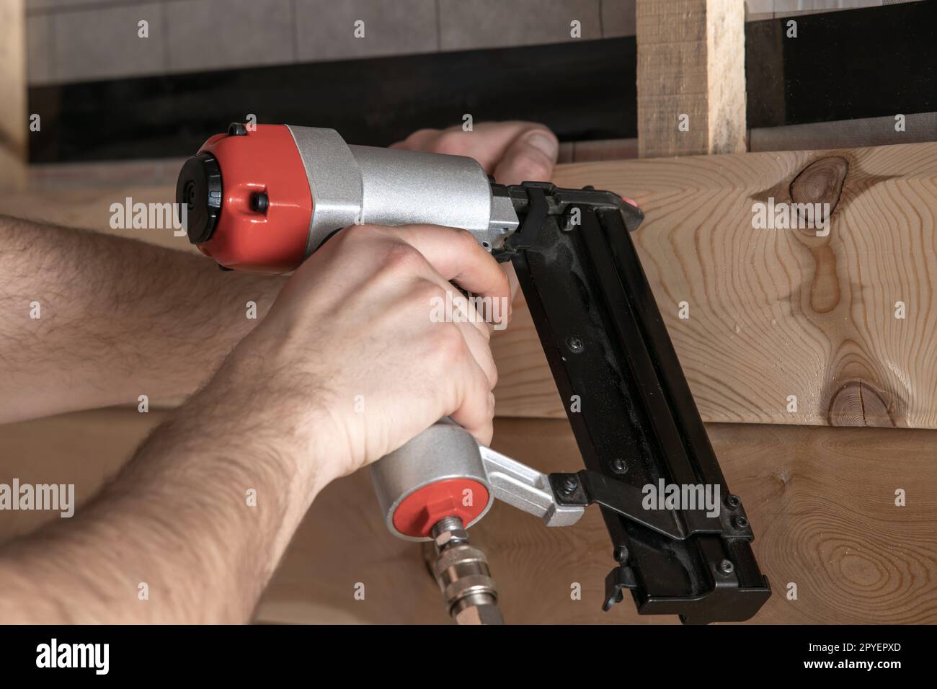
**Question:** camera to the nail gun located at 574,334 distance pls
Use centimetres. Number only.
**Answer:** 64.0

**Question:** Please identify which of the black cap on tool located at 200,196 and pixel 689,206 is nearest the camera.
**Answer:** black cap on tool located at 200,196

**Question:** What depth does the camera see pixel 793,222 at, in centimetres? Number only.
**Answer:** 69.1

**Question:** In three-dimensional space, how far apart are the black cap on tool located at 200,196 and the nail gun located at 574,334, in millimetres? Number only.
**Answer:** 188

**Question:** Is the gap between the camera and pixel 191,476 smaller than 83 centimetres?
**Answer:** yes

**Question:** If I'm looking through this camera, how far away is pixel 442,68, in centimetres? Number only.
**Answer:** 88.8

